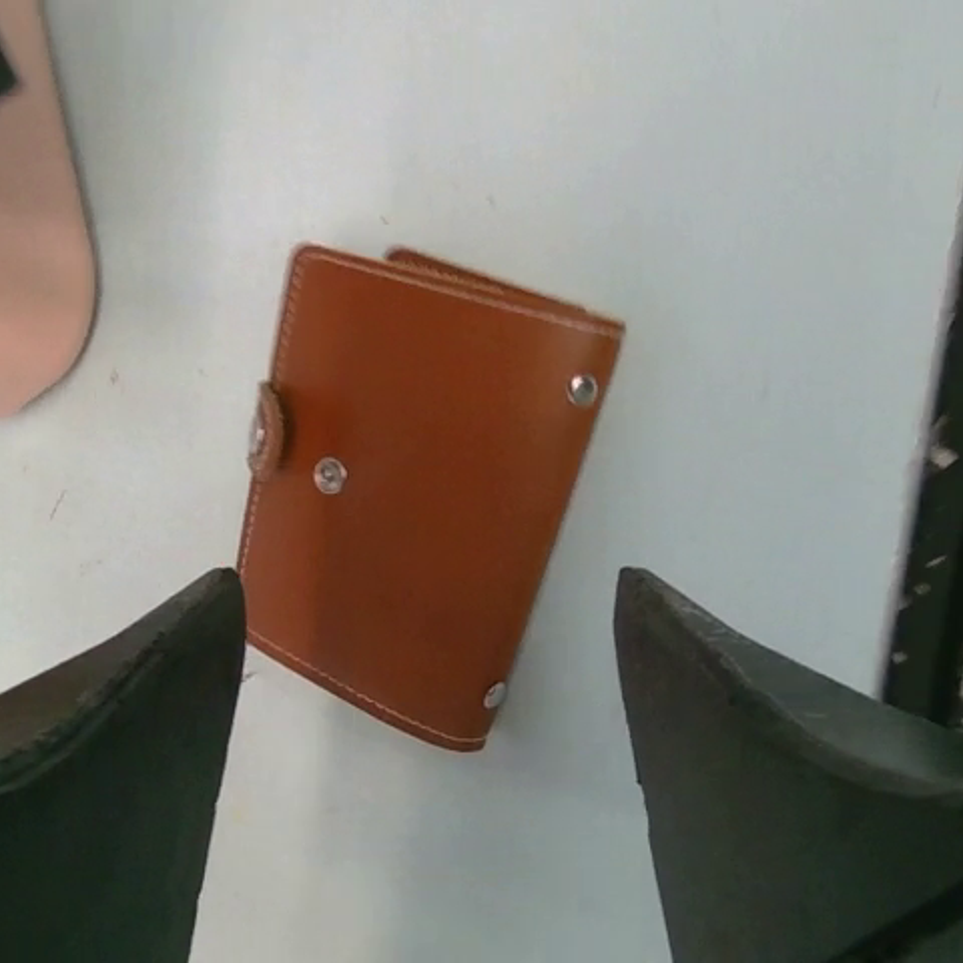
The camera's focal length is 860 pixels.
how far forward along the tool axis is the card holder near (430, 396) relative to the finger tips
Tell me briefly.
Approximately 57 mm.
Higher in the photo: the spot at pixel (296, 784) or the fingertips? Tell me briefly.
In the photo, the fingertips appear higher than the spot at pixel (296, 784).
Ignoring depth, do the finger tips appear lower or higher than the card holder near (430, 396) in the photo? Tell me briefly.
In the photo, the finger tips appear lower than the card holder near (430, 396).
